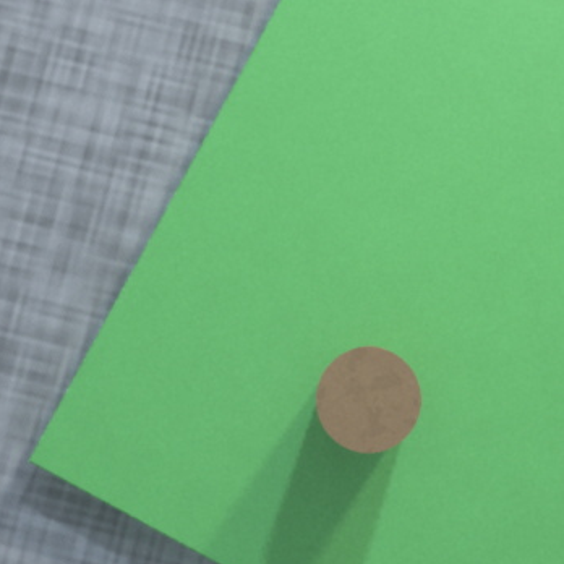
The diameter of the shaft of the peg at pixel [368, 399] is 0.9 in.
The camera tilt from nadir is 5 degrees.
